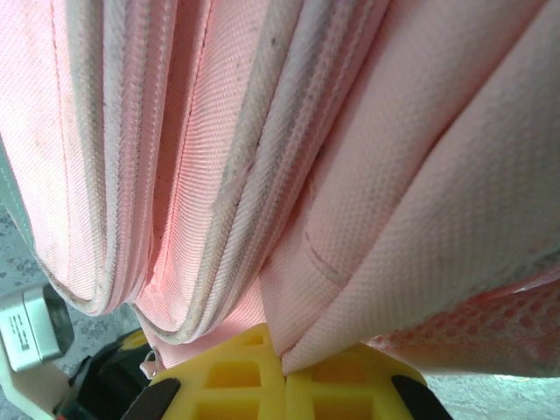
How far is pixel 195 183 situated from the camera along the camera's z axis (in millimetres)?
75

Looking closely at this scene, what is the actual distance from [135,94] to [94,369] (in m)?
0.20

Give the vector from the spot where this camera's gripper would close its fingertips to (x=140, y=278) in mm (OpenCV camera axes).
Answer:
(-46, -14, 15)

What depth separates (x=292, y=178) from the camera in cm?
6.5

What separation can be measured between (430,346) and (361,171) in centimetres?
5.0

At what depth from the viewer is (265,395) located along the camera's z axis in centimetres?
5.8

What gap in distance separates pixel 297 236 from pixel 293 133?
0.071ft

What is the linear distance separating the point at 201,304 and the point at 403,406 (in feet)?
0.17

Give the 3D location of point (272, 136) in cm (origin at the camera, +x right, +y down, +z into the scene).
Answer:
(-0.2, -1.3, 6.0)

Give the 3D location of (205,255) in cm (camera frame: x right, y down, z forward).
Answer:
(-1.7, 1.0, 7.8)

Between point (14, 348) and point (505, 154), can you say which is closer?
point (505, 154)

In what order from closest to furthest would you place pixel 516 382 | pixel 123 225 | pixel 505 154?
1. pixel 505 154
2. pixel 123 225
3. pixel 516 382

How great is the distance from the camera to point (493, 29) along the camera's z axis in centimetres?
4.1

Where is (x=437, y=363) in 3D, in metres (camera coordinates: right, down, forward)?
(0.037, 0.036, 0.080)

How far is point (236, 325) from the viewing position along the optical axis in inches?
4.09

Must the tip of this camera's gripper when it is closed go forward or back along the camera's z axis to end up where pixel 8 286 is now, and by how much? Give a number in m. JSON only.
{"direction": "forward", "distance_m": 0.574}

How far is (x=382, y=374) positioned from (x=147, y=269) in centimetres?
7.6

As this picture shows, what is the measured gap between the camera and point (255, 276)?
84 mm

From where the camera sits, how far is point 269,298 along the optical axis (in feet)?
0.26

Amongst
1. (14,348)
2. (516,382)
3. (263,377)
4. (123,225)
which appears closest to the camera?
(263,377)

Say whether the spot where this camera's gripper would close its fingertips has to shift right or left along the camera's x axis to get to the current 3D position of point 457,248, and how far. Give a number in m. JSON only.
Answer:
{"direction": "right", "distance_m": 0.023}

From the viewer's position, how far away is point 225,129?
6.3 centimetres

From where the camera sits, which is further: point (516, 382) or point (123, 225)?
point (516, 382)

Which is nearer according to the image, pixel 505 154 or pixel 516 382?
pixel 505 154

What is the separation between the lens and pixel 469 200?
0.143ft

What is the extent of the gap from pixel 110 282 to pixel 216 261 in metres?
0.05

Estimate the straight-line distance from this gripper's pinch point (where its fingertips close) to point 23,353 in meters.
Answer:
0.17
